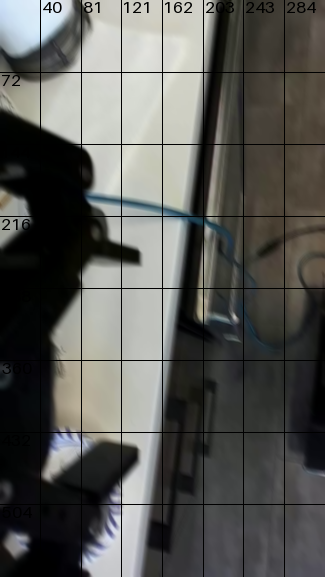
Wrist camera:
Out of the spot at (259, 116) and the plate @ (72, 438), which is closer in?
plate @ (72, 438)

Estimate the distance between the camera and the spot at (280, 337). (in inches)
46.9

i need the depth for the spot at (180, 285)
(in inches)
19.8

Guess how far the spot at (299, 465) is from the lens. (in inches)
42.7

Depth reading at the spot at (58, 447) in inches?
16.9

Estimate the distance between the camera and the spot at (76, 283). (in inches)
3.8

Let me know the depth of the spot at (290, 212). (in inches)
50.9

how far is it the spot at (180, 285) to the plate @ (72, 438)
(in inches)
10.0

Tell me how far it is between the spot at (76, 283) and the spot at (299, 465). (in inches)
48.8

